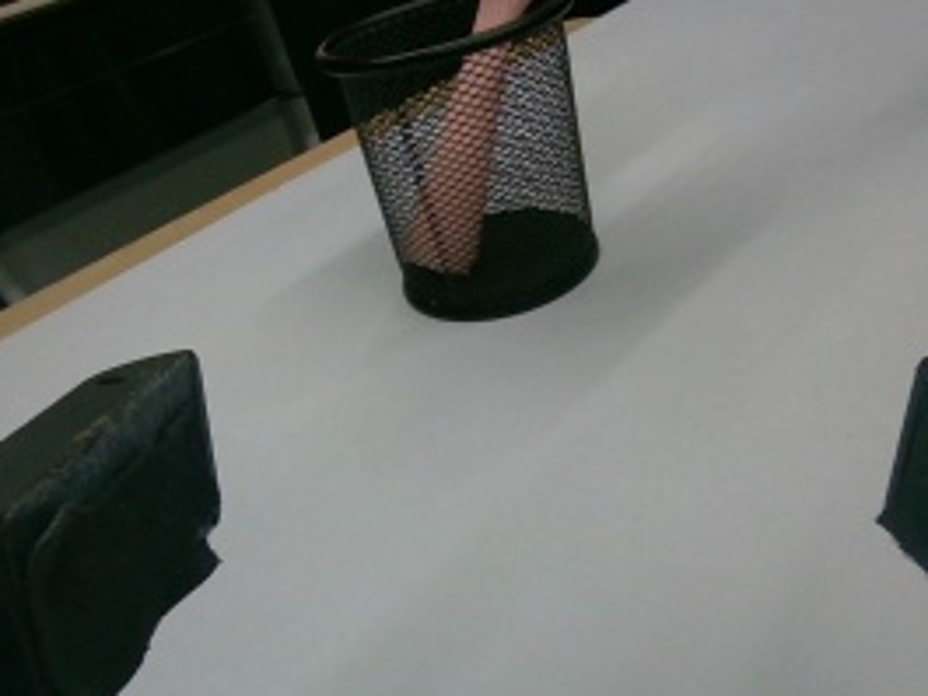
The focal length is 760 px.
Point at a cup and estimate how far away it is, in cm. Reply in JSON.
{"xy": [456, 82], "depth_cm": 23.9}
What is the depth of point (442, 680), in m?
0.175
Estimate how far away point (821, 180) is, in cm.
32.5
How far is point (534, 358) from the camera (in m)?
0.267
